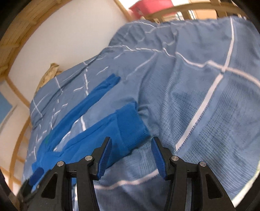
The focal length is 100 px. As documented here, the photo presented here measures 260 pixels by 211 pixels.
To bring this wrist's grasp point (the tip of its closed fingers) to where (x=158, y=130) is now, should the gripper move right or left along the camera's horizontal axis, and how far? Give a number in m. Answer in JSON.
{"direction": "right", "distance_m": 0.031}

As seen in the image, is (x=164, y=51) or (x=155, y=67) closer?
(x=155, y=67)

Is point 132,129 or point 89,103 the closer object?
point 132,129

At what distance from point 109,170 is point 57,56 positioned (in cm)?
139.1

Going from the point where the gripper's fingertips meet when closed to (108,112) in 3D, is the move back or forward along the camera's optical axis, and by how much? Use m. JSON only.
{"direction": "forward", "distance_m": 0.099}

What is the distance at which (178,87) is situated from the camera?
117mm

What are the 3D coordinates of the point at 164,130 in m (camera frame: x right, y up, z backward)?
(0.037, -0.020, -0.105)

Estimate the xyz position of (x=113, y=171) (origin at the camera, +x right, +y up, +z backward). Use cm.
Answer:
(-2.3, -7.6, -11.0)

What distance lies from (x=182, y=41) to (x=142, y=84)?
0.188 metres

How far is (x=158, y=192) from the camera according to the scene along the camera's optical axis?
7.1 centimetres

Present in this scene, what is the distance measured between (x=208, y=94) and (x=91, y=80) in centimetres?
54.5

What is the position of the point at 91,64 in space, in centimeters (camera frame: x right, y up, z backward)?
(-40.8, 48.1, -87.2)

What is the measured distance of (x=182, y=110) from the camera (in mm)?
101

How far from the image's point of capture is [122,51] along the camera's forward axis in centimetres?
51.9

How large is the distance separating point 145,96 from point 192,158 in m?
0.126

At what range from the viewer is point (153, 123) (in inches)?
4.89

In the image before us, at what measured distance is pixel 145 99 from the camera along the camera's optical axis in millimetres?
168

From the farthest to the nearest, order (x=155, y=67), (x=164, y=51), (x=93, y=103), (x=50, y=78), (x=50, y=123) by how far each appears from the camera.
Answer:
1. (x=50, y=78)
2. (x=50, y=123)
3. (x=93, y=103)
4. (x=164, y=51)
5. (x=155, y=67)

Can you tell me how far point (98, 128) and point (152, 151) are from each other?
3.91 inches

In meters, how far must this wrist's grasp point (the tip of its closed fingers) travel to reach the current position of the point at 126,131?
0.014

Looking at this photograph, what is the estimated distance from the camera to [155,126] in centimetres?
12.1

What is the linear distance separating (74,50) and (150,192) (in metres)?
1.375

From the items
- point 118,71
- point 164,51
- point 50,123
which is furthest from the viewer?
point 50,123

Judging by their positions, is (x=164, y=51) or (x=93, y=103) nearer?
(x=164, y=51)

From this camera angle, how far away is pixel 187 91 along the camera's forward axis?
106 millimetres

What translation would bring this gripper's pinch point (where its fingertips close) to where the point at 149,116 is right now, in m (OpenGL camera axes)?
(0.023, 0.030, -0.006)

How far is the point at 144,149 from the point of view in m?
0.112
